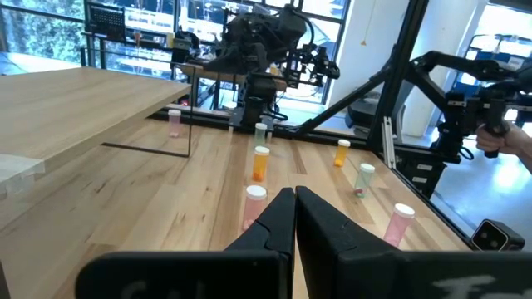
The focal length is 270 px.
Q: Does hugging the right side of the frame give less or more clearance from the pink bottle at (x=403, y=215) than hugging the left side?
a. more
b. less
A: b. less
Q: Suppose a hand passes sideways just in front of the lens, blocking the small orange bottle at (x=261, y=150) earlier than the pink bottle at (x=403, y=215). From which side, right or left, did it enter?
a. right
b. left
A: b. left
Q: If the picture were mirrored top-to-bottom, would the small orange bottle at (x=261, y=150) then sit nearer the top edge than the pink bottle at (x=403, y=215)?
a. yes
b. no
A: b. no
